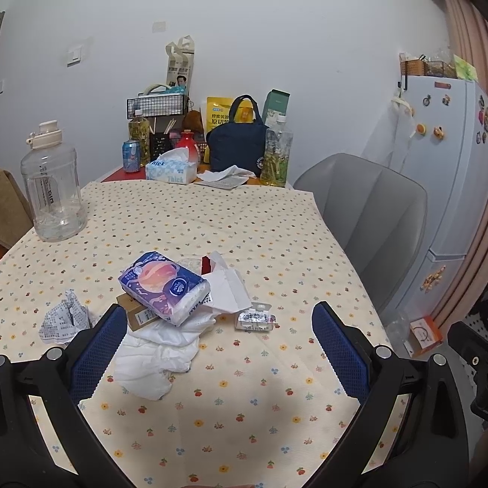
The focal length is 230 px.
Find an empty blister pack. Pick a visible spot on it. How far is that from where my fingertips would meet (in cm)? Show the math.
Where the fingertips would meet: at (218, 300), depth ≈ 13.1 cm
Empty blister pack: at (255, 320), depth ≈ 23.5 cm
Forward = object depth - fingertip depth = 23.5 - 13.1 = 10.4 cm
Right of the fingertips ≈ 4.0 cm
Down from the fingertips ≈ 5.1 cm
Straight-line distance = √(forward² + right² + down²) = √(10.4² + 4.0² + 5.1²) = 12.3 cm
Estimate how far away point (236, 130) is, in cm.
71.7
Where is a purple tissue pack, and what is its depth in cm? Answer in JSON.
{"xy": [164, 287], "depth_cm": 20.4}
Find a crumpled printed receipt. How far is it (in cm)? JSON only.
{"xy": [65, 319], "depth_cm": 18.3}
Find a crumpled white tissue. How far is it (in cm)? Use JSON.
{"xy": [159, 357], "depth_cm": 19.6}
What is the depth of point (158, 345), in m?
0.21
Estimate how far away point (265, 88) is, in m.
0.90
